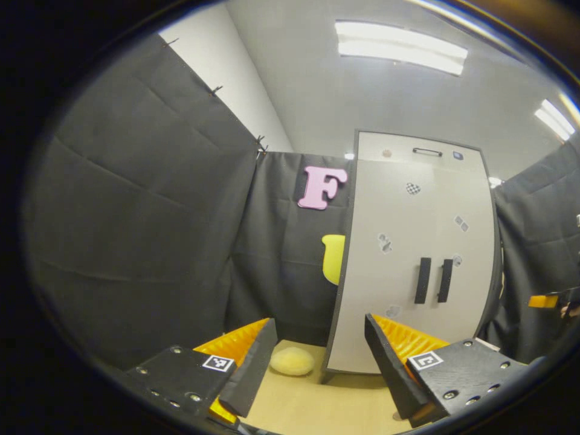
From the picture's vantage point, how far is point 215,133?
1079 mm

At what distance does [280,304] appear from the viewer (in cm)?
108.5

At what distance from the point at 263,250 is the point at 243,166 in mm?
700

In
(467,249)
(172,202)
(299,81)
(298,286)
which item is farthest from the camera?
(299,81)

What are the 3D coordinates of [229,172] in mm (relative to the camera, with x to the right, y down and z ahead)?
(-412, -339, 1220)

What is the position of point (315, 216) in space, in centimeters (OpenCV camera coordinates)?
(16.5, -0.7, 126.7)

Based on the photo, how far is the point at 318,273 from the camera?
1117mm

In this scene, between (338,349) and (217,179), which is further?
(217,179)

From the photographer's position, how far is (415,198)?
539 mm

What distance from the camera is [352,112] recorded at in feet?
7.42

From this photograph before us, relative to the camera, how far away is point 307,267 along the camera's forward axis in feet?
3.75

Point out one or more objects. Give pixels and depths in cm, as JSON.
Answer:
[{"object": "cabinet", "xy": [412, 260], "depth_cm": 49.6}]

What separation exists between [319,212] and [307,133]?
233.4 cm

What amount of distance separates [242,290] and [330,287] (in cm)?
55.4

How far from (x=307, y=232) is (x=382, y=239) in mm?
701

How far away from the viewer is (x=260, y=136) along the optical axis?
1.63m

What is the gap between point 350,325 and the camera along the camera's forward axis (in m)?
0.52

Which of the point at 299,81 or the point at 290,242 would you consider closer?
the point at 290,242
